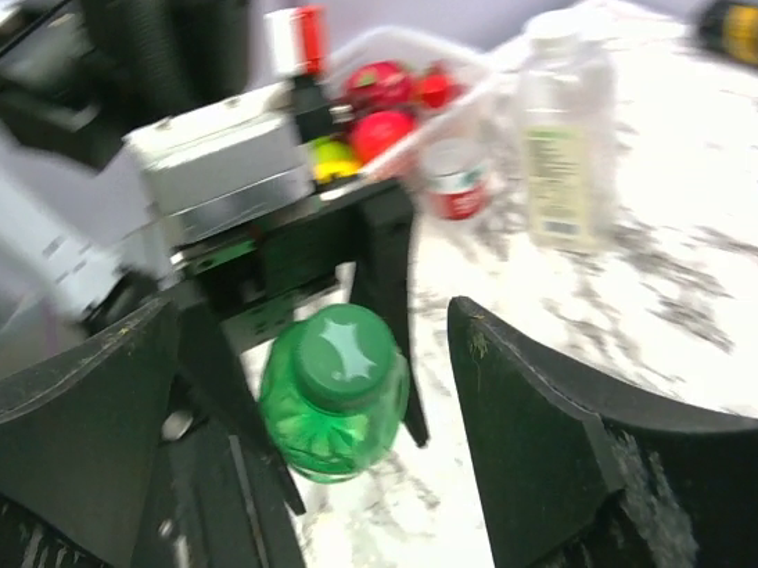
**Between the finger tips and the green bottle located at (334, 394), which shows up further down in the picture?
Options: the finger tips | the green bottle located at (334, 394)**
the green bottle located at (334, 394)

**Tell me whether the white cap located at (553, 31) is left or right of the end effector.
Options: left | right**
right

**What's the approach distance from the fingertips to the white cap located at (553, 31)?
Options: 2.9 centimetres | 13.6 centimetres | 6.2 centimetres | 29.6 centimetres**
29.6 centimetres

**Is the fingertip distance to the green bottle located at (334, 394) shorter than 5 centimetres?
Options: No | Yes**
Yes

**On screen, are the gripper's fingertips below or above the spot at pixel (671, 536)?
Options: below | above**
above

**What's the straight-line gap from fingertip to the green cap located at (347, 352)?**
1.7 centimetres.

